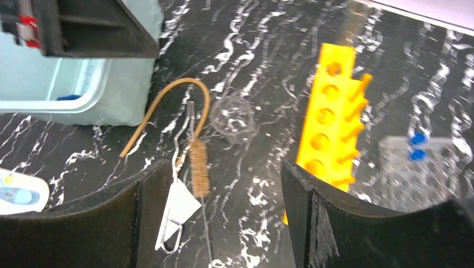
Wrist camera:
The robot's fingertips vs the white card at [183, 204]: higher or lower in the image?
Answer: higher
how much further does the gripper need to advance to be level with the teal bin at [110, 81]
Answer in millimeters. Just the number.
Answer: 181
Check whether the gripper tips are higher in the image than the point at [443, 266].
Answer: yes
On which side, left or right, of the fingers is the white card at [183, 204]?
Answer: left
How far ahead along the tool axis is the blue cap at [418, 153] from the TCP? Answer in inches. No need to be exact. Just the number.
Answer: 3
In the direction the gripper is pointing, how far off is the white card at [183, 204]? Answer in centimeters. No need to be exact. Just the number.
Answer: 8
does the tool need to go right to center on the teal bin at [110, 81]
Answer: no
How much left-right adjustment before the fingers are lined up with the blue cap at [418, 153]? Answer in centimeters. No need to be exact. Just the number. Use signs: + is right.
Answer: +21
